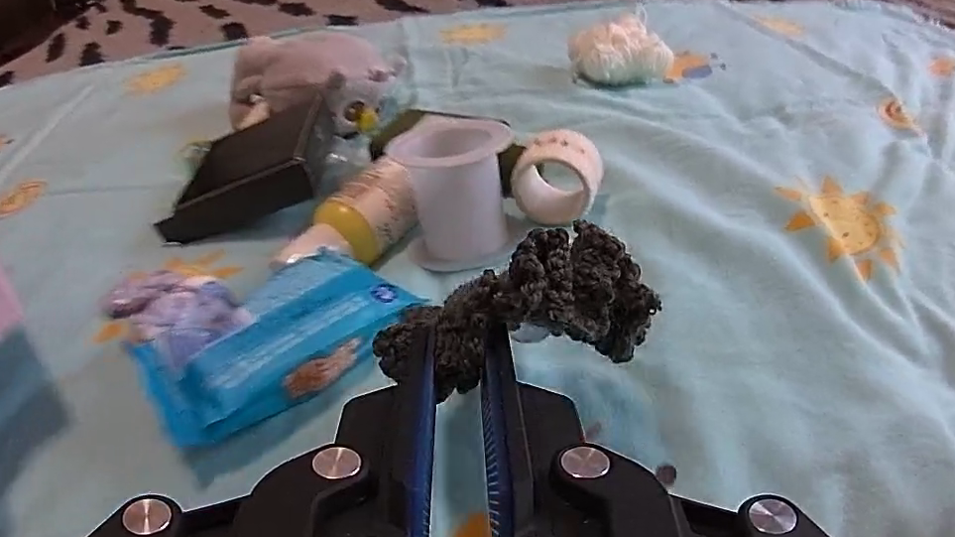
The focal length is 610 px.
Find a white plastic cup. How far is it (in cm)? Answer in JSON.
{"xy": [449, 156], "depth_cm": 22.3}
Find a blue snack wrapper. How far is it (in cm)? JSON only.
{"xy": [316, 317], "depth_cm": 18.1}
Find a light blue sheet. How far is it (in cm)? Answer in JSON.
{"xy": [846, 402], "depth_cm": 14.4}
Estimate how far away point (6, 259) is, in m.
0.266
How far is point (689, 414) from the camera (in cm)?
15.4
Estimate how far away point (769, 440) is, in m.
0.141
